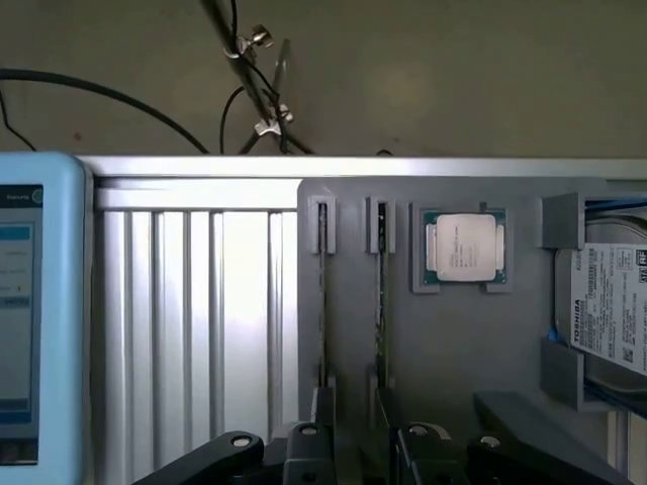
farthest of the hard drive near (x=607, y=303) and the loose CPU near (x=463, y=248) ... loose CPU
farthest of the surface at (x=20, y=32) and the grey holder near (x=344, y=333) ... surface at (x=20, y=32)
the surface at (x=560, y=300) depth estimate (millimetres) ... 249
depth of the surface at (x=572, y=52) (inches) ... 45.0
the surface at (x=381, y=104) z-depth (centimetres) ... 112.8
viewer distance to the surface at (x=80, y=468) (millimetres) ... 233
